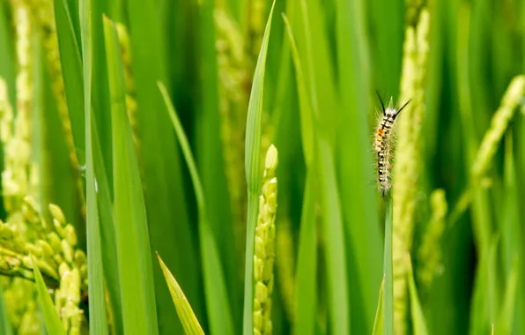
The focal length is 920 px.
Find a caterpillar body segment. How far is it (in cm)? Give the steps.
Position in the image: (385, 145)
Edge pixels: (381, 196), (390, 99)
Size in the image = √((390 − 381)² + (196 − 99)²) = 97 px
True size ≈ 3.1 cm
Distance = focal length × true size / size in the image = 920 × 3.1 / 97 = 29.4 cm
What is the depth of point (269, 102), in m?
0.40
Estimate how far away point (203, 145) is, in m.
0.39
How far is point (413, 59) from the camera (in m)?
0.33
